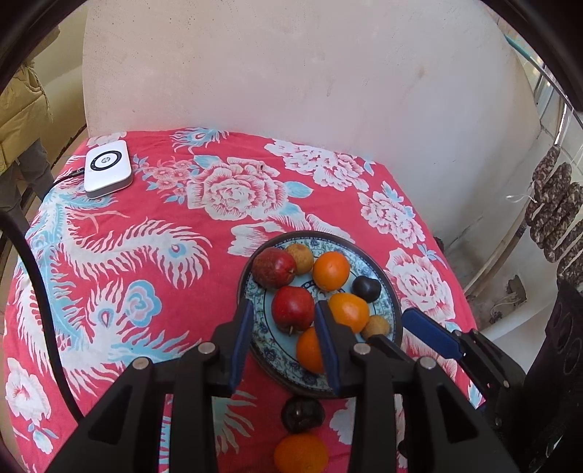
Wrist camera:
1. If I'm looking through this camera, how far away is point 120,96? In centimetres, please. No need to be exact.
The depth is 19 centimetres.
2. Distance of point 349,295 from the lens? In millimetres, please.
Somewhere near 159 millimetres.
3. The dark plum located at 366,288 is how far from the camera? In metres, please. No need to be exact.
It's roughly 0.18 metres from the lens.
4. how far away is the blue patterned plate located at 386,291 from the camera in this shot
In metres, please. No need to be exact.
Looks like 0.20 metres.
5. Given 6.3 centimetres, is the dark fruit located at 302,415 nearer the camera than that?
no
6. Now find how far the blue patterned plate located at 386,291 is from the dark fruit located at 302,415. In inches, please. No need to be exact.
roughly 5 inches
